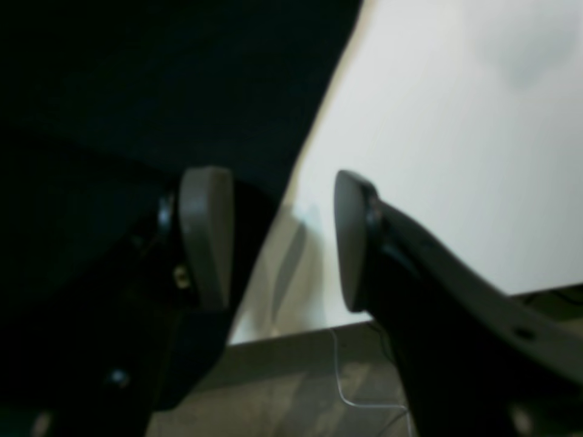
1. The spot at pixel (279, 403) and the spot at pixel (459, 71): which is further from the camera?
Comparing the spot at pixel (459, 71) and the spot at pixel (279, 403), the more distant object is the spot at pixel (279, 403).
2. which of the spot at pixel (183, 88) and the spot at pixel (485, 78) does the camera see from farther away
Checking the spot at pixel (183, 88) against the spot at pixel (485, 78), the farther from the camera turns out to be the spot at pixel (485, 78).
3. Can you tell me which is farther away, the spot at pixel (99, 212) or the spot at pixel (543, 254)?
Of the spot at pixel (99, 212) and the spot at pixel (543, 254), the one with the larger depth is the spot at pixel (543, 254).
